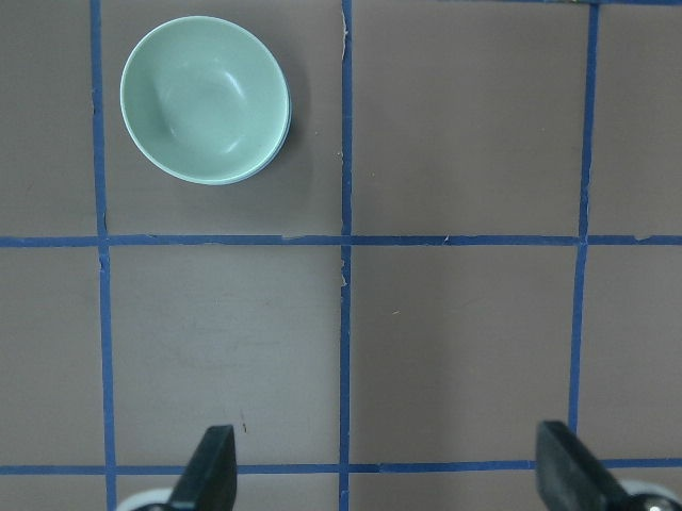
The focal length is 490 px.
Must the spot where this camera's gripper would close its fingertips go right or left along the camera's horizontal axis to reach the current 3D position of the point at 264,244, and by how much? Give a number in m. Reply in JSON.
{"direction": "left", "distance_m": 0.092}

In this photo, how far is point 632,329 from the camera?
0.517 m

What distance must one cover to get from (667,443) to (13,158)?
737 millimetres

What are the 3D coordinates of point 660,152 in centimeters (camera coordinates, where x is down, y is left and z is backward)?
(-10.7, -32.2, -50.2)

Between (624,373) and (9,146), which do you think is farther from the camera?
(624,373)

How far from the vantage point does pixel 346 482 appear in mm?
521

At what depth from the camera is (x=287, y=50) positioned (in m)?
0.482

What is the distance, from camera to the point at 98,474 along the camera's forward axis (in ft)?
1.682

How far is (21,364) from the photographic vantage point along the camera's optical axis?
50.0cm

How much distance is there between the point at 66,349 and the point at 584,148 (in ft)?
1.845

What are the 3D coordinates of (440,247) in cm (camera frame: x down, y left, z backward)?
(-1.0, -9.9, -50.3)

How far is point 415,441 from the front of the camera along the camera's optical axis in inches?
20.46

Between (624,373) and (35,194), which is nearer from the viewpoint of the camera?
(35,194)

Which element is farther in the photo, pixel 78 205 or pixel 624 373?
pixel 624 373

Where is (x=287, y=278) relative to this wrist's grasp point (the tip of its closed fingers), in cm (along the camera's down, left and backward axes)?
(-3.6, 7.0, -34.1)

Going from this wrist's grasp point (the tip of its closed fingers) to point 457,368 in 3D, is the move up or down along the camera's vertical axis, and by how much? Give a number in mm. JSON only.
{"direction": "down", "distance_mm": 59}

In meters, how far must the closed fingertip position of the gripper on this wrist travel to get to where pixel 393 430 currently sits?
0.381

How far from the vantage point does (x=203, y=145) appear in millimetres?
476

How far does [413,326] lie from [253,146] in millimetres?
241

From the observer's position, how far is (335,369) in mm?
511

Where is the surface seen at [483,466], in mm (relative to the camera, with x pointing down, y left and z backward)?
(223, -148, -525)

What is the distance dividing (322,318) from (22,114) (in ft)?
1.166

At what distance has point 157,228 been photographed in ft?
1.618

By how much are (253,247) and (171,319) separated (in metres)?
0.111

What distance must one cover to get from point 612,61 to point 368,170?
0.877ft
